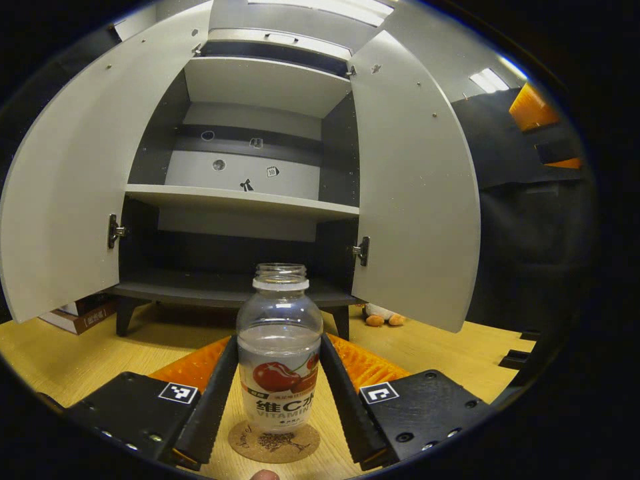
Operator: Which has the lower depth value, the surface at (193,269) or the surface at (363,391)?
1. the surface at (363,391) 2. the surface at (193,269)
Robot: 1. the surface at (363,391)
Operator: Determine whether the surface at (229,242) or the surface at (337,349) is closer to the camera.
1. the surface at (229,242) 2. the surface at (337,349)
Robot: 2. the surface at (337,349)
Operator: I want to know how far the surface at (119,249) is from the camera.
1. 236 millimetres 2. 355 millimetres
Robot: 1. 236 millimetres
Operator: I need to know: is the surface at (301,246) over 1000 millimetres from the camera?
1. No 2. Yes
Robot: 1. No
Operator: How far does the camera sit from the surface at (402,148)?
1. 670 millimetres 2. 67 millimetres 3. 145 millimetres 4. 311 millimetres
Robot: 4. 311 millimetres
